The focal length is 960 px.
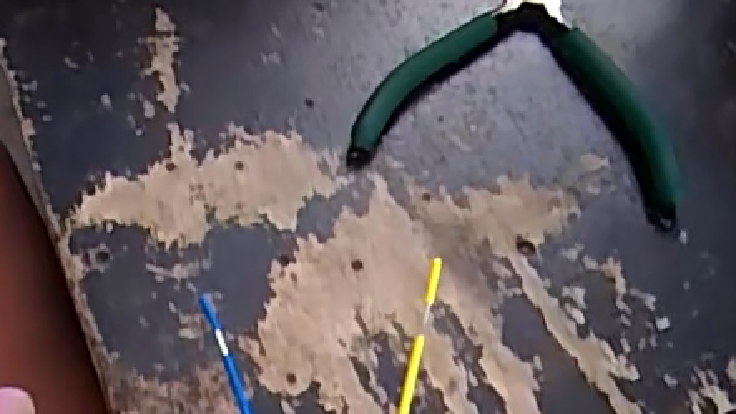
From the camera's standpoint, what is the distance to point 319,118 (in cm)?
41.8

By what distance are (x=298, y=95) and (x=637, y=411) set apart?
188mm

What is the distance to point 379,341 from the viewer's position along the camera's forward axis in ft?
1.150

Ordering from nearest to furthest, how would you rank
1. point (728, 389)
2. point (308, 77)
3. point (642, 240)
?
1. point (728, 389)
2. point (642, 240)
3. point (308, 77)

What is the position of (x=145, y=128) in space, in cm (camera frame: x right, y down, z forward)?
(-9.6, -3.4, 40.5)

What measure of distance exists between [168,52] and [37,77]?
6.0 centimetres

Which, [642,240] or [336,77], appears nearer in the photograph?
[642,240]

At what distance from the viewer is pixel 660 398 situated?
1.139ft

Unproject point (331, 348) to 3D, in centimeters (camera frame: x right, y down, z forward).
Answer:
(-1.4, 5.0, 34.5)

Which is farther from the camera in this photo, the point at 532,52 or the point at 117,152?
the point at 532,52

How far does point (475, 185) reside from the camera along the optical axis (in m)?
0.399

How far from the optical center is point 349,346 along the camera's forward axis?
0.347m

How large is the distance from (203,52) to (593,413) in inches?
8.96

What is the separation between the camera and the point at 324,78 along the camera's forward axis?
42.9 centimetres

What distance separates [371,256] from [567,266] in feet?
0.245

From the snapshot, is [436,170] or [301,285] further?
[436,170]

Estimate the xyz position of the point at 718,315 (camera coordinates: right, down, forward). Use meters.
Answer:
(0.128, 0.039, 0.371)

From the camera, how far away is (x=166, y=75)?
422 millimetres

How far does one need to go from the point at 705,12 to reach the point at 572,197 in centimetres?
14.5

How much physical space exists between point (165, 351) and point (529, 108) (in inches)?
7.61

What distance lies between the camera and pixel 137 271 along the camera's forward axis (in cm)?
35.9

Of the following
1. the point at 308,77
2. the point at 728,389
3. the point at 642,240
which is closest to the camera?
the point at 728,389

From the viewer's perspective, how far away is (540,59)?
44.7 centimetres
